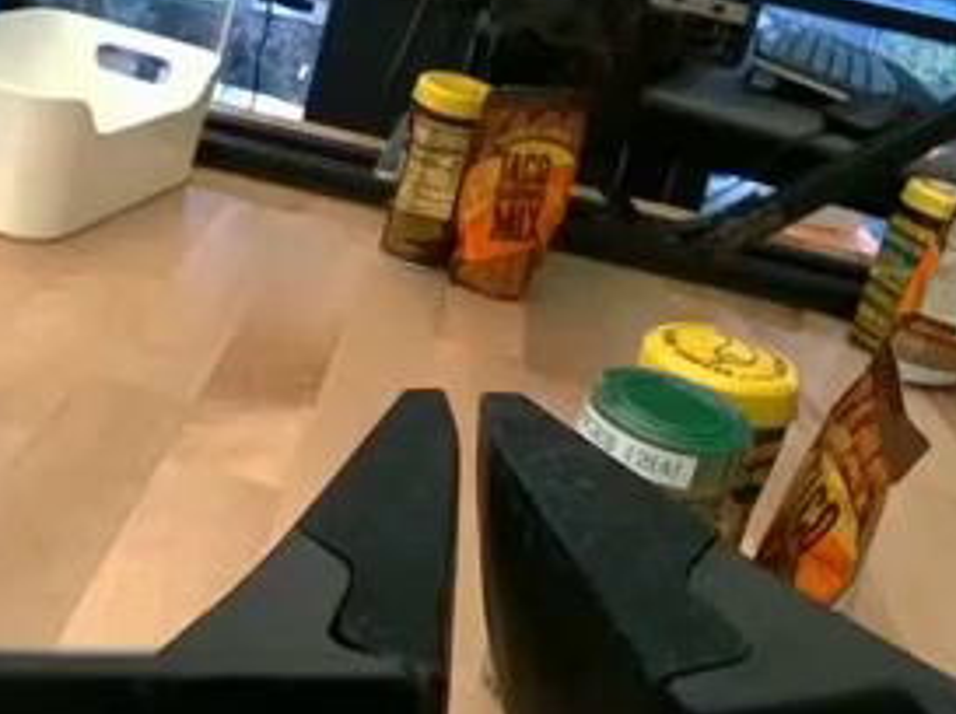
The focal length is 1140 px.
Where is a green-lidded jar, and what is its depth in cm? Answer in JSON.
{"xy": [660, 425], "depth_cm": 29.5}
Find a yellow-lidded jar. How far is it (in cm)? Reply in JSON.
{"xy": [691, 348], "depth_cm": 34.4}
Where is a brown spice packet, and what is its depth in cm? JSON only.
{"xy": [870, 446], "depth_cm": 31.3}
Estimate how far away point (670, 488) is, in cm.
29.0
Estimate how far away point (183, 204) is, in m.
0.691
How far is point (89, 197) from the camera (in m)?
0.611
